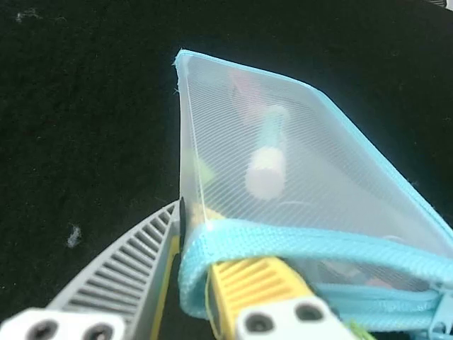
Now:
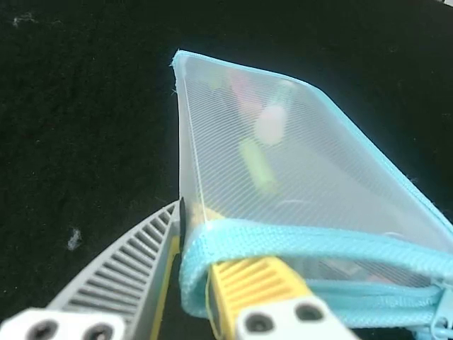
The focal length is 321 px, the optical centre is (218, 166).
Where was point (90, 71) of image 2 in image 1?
[93, 69]
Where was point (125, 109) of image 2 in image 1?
[127, 107]
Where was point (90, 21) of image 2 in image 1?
[94, 19]
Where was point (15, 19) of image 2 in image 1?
[19, 14]
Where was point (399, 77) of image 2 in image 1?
[400, 81]
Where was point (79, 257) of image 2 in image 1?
[79, 254]
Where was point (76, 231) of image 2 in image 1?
[76, 228]
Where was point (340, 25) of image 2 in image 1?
[342, 27]
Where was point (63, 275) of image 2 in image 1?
[62, 272]
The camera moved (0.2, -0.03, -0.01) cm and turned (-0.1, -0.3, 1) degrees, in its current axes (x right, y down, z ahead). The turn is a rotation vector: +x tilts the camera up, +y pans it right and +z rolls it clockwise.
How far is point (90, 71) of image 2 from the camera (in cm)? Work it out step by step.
Same point in image 1: (93, 69)
Lens distortion: small
Without the rotation = (93, 69) rotated by (0.1, 0.3, -1) degrees = (93, 71)
Parallax in x = 93 − 90 = 3 px, too small to triangulate
Depth by eye ≈ 25.9 cm
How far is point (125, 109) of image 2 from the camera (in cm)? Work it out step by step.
Same point in image 1: (127, 107)
Lens distortion: small
Without the rotation = (127, 107) rotated by (0.1, 0.3, -1) degrees = (128, 108)
Parallax in x = 128 − 125 = 3 px, too small to triangulate
Depth by eye ≈ 25.4 cm
